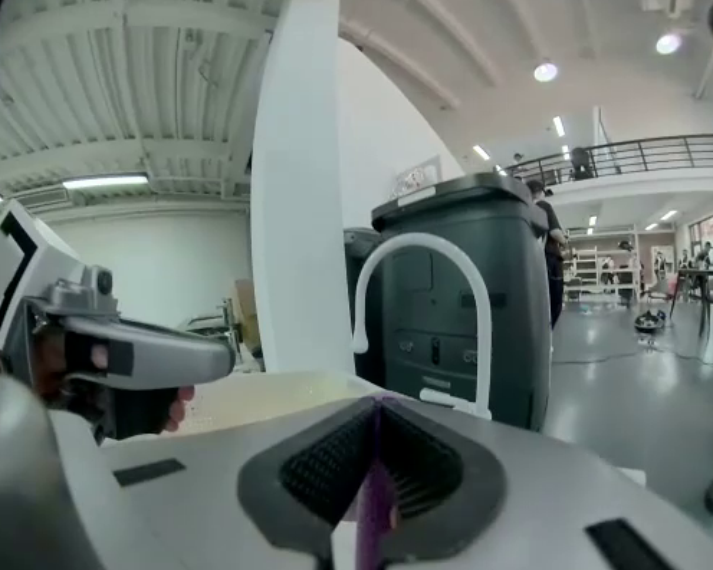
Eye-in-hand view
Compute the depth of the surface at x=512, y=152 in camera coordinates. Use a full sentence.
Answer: In this image, the depth of the surface at x=512, y=152 is roughly 392.5 cm.
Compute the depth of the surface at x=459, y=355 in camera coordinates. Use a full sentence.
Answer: From the viewpoint of this photo, the surface at x=459, y=355 is 54.7 cm away.
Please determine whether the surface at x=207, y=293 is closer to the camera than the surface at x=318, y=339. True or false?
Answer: false
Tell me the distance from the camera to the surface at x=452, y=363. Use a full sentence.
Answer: From the viewpoint of this photo, the surface at x=452, y=363 is 56.4 cm away.
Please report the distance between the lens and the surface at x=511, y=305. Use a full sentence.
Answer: In camera coordinates, the surface at x=511, y=305 has a depth of 45.3 cm.
